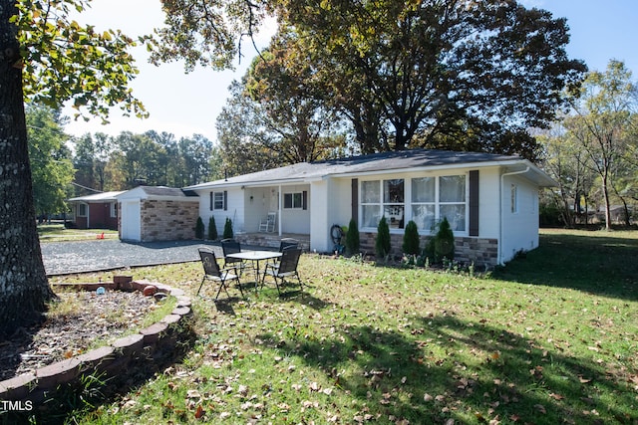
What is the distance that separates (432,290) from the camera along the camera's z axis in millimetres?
7121

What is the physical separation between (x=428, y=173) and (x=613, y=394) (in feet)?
26.0

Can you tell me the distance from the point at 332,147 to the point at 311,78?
927 centimetres

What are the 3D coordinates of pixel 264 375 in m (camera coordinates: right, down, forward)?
(-0.55, 1.65, 3.57)

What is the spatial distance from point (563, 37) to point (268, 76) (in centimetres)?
1467

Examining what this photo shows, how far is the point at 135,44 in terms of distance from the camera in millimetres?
5199

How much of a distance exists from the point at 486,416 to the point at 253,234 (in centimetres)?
1379

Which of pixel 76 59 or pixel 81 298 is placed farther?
pixel 81 298

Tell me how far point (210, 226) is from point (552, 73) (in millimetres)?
18801

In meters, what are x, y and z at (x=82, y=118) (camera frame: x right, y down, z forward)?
(-3.49, -1.38, 5.21)

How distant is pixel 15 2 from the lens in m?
4.37

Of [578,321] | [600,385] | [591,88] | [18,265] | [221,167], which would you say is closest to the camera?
[600,385]

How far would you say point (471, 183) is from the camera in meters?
9.80

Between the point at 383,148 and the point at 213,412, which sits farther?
the point at 383,148

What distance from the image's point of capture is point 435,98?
788 inches

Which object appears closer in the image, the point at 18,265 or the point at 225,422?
the point at 225,422

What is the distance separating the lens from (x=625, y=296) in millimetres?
6887

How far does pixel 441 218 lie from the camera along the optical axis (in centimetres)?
1052

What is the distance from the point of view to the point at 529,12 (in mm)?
16906

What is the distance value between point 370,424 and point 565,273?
901cm

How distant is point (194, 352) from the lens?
4.07m

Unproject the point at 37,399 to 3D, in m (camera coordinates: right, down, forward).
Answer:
(-2.22, 1.48, 2.78)

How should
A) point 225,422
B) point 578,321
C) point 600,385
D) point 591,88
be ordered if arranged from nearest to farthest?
1. point 225,422
2. point 600,385
3. point 578,321
4. point 591,88
